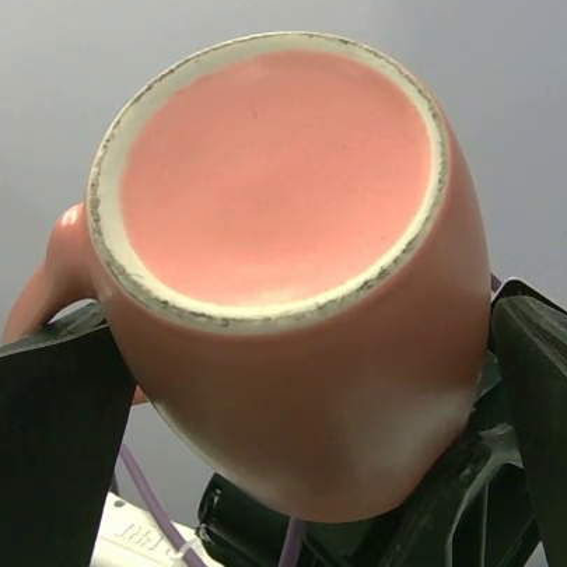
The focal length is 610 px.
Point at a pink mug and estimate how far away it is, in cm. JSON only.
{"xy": [268, 241], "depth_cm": 9.5}
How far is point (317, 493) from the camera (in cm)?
11.9
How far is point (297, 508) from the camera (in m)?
0.126
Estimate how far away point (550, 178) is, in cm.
63.3
